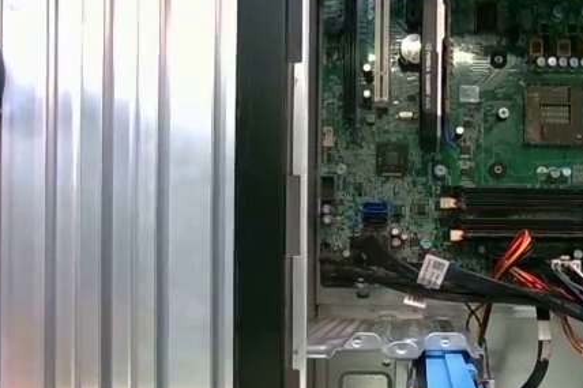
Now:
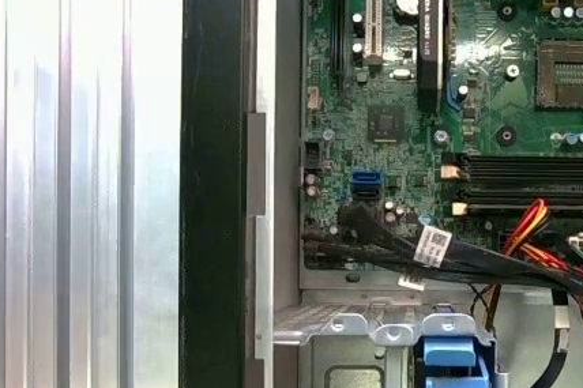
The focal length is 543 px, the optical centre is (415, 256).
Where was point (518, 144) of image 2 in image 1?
[508, 177]
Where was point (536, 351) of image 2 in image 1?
[522, 359]
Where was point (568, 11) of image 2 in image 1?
[552, 60]
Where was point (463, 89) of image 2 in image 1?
[460, 129]
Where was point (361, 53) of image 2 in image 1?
[370, 98]
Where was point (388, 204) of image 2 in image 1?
[394, 231]
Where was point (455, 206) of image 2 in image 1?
[453, 232]
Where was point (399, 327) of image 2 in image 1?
[406, 343]
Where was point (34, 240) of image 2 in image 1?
[81, 261]
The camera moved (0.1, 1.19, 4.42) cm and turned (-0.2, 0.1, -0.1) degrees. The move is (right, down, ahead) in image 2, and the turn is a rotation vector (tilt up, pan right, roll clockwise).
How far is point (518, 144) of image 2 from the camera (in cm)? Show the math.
Match in image 1: (508, 177)
Lens distortion: small
Without the rotation = (508, 177) rotated by (0.2, -0.1, 0.1) degrees = (507, 175)
Disparity in y = 175 - 144 = 31 px
Pixels from centre = 175 - 256 = -81 px
Depth = (focal length × move down - pixels from centre × move ahead) / disparity = (543 × 1.19 - (-81) × 4.42) / 31 = (646.17 - (-358.02)) / 31 = 1004.19 / 31 = 32.4 cm
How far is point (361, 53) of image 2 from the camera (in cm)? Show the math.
Match in image 1: (370, 98)
Lens distortion: small
Without the rotation = (370, 98) rotated by (0.2, -0.1, 0.1) degrees = (369, 96)
Disparity in y = 96 - 53 = 43 px
Pixels from centre = 96 - 256 = -160 px
Depth = (focal length × move down - pixels from centre × move ahead) / disparity = (543 × 1.19 - (-160) × 4.42) / 43 = (646.17 - (-707.2)) / 43 = 1353.37 / 43 = 31.5 cm
